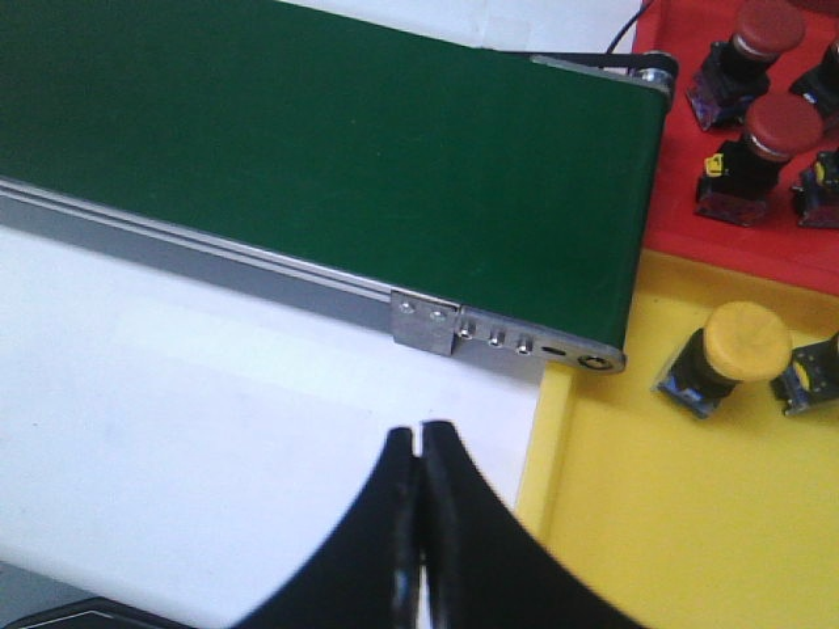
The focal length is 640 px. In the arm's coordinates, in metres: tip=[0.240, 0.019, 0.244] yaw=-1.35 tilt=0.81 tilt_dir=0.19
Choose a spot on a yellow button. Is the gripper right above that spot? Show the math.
Yellow button: at (747, 337)
Spot straight below the gripper: (415, 562)
Offset right in the picture ~ 0.149 m
Offset up in the picture ~ 0.087 m
Picture right, in the arm's axes = (cos(yaw), sin(yaw)) = (cos(-1.35), sin(-1.35)) = (0.219, -0.976)
Picture up, in the arm's axes = (-sin(yaw), cos(yaw)) = (0.976, 0.219)
Move = offset right * picture right + offset up * picture up = 0.149 * (0.219, -0.976) + 0.087 * (0.976, 0.219) = (0.118, -0.126) m
Target = tip + move = (0.240, 0.019) + (0.118, -0.126) = (0.358, -0.107) m
Length of the move = sqrt(0.118**2 + (-0.126)**2) = 0.173 m
Lined up (within 0.02 m)? 0.173 >= 0.02, so no
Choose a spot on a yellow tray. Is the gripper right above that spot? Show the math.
Yellow tray: at (700, 523)
Spot straight below the gripper: (415, 562)
Offset right in the picture ~ 0.144 m
Offset up in the picture ~ 0.017 m
Picture right, in the arm's axes = (cos(yaw), sin(yaw)) = (cos(-1.35), sin(-1.35)) = (0.219, -0.976)
Picture up, in the arm's axes = (-sin(yaw), cos(yaw)) = (0.976, 0.219)
Move = offset right * picture right + offset up * picture up = 0.144 * (0.219, -0.976) + 0.017 * (0.976, 0.219) = (0.048, -0.137) m
Target = tip + move = (0.240, 0.019) + (0.048, -0.137) = (0.288, -0.118) m
Length of the move = sqrt(0.048**2 + (-0.137)**2) = 0.145 m
Lined up (within 0.02 m)? 0.145 >= 0.02, so no
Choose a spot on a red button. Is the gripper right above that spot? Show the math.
Red button: at (770, 25)
Spot straight below the gripper: (415, 562)
Offset right in the picture ~ 0.199 m
Offset up in the picture ~ 0.269 m
Picture right, in the arm's axes = (cos(yaw), sin(yaw)) = (cos(-1.35), sin(-1.35)) = (0.219, -0.976)
Picture up, in the arm's axes = (-sin(yaw), cos(yaw)) = (0.976, 0.219)
Move = offset right * picture right + offset up * picture up = 0.199 * (0.219, -0.976) + 0.269 * (0.976, 0.219) = (0.306, -0.135) m
Target = tip + move = (0.240, 0.019) + (0.306, -0.135) = (0.546, -0.116) m
Length of the move = sqrt(0.306**2 + (-0.135)**2) = 0.334 m
Lined up (within 0.02 m)? 0.334 >= 0.02, so no
